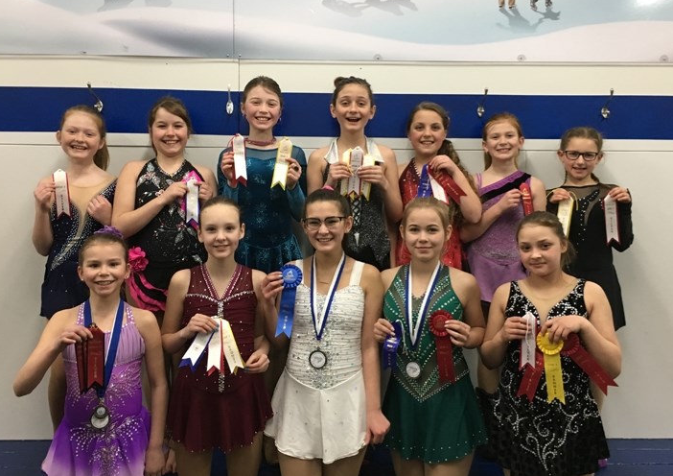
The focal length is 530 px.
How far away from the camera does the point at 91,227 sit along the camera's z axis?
8.08 ft

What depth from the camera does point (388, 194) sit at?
247cm

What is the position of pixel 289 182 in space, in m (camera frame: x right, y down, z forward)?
(-0.21, -0.25, 2.36)

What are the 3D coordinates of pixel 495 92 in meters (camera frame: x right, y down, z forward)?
(0.86, -0.79, 2.86)

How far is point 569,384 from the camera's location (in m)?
1.89

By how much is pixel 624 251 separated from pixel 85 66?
309 centimetres

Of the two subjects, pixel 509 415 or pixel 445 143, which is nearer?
pixel 509 415

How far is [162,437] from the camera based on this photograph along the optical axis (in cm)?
195

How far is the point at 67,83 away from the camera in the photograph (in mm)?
2825

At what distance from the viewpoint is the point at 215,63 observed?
283cm

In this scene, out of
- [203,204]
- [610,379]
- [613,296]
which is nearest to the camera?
[610,379]

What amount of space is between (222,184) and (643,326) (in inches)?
94.4

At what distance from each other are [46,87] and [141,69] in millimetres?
511

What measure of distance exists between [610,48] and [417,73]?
1.06 metres

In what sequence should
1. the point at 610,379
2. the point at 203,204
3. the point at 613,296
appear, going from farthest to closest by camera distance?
1. the point at 613,296
2. the point at 203,204
3. the point at 610,379

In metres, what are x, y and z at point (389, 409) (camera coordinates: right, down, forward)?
(0.21, 0.67, 2.04)

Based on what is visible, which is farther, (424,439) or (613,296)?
(613,296)

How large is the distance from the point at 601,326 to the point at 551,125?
1.36 metres

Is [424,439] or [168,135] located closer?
[424,439]

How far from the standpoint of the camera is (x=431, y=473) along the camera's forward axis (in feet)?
6.36

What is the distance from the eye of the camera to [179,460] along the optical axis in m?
1.97

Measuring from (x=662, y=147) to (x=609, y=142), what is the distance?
0.96 feet

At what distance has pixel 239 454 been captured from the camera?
6.48ft
